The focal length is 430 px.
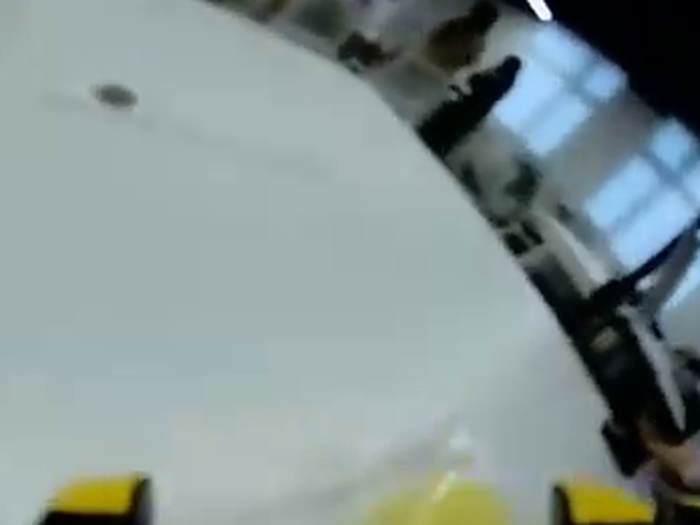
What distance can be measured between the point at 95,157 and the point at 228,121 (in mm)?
173

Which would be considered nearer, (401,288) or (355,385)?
(355,385)

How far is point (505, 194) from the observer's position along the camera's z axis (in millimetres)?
4183

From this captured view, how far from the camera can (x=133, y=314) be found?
7.18 inches

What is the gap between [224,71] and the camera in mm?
477

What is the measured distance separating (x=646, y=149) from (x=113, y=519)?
4557 millimetres

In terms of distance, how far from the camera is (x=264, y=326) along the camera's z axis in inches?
9.29

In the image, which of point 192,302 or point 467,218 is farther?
point 467,218

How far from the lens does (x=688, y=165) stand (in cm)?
301.5

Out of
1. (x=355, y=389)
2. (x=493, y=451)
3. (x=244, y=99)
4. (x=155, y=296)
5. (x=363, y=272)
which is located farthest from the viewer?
(x=244, y=99)

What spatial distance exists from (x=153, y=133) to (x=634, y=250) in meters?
4.164

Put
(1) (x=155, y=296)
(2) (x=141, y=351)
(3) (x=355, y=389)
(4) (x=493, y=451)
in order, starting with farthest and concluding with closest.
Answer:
(4) (x=493, y=451)
(3) (x=355, y=389)
(1) (x=155, y=296)
(2) (x=141, y=351)

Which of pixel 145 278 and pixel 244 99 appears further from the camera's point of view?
pixel 244 99

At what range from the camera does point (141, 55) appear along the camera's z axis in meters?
0.370

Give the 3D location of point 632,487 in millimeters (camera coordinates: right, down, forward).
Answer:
(411, 319, 445)

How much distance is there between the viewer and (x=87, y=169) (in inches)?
8.69

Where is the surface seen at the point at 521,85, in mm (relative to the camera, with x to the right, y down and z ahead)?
(1917, -2005, 4173)

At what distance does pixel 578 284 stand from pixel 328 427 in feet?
6.060

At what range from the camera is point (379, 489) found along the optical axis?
204 millimetres

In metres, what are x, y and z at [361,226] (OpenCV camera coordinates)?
(0.011, -0.035, 0.412)

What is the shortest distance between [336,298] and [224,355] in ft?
0.375

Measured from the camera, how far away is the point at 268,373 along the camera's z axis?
8.46 inches

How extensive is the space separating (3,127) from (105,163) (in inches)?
3.15
